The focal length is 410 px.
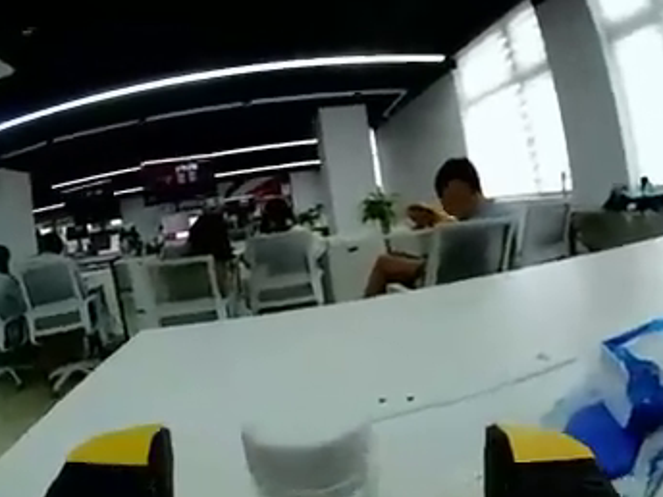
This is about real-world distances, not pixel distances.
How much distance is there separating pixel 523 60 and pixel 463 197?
222.7 centimetres

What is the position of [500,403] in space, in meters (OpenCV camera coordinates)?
(0.187, 0.175, 0.405)

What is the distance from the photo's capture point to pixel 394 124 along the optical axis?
5624 mm

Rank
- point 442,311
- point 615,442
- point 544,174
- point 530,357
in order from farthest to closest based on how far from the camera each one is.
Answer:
point 544,174 → point 442,311 → point 530,357 → point 615,442

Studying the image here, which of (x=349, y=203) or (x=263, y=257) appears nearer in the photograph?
(x=263, y=257)

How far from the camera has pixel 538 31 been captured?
2916mm

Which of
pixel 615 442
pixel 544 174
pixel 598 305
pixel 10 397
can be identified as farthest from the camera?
pixel 544 174

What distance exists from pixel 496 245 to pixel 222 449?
1.797 m

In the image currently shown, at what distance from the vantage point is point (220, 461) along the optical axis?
361mm

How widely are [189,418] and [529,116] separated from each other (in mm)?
3890

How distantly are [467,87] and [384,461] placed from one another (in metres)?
4.885

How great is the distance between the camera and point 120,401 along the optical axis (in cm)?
51.6

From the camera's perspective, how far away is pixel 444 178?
218.4 centimetres

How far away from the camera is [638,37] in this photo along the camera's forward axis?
1905 millimetres

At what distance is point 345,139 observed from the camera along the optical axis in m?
5.226

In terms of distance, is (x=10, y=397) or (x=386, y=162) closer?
(x=10, y=397)

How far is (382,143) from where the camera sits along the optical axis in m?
5.690

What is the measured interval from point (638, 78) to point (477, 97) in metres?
2.360

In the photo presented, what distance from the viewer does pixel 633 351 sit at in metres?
0.282

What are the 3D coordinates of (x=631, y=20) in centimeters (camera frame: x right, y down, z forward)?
(208.5, -158.4, 191.7)

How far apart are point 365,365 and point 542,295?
476mm

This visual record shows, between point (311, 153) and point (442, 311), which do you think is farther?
point (311, 153)

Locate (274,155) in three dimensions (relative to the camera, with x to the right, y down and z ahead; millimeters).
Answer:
(-761, -1238, 5282)
